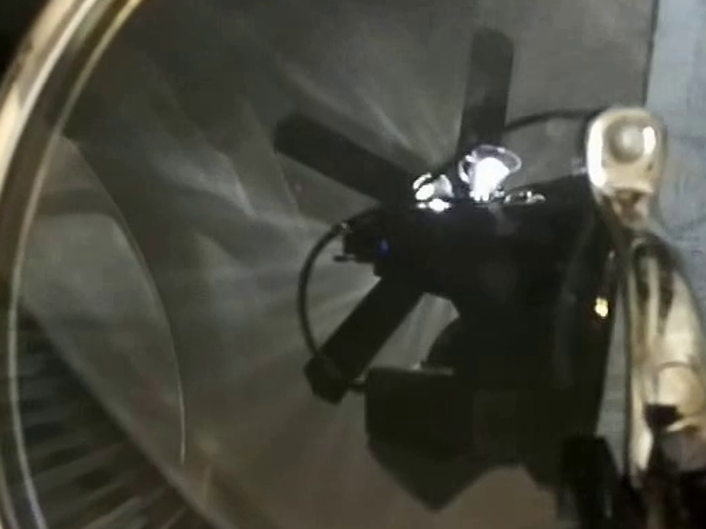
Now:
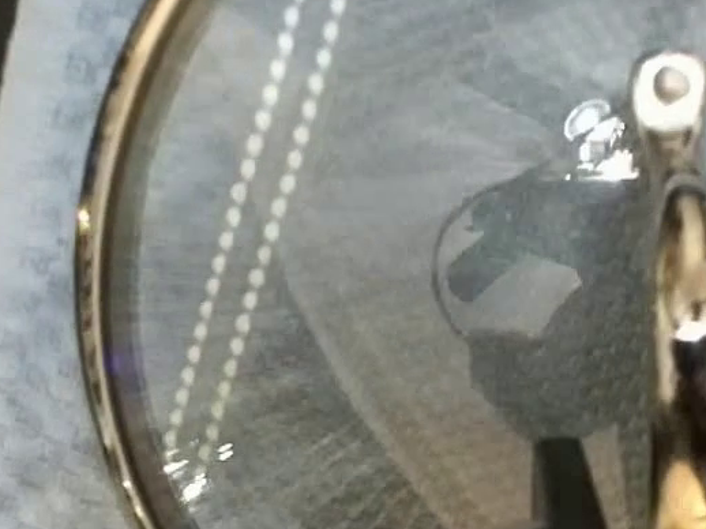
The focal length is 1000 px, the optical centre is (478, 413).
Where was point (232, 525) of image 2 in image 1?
out of view
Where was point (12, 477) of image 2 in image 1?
out of view
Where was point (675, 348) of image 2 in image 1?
moved
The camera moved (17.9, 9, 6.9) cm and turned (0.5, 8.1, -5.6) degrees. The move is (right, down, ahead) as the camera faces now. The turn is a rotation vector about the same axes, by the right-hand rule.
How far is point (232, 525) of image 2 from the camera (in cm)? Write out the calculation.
Same point in image 1: out of view, so can't triangulate
Depth ≈ 23.9 cm
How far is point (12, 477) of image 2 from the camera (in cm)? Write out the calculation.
Same point in image 1: out of view, so can't triangulate
Depth ≈ 24.5 cm
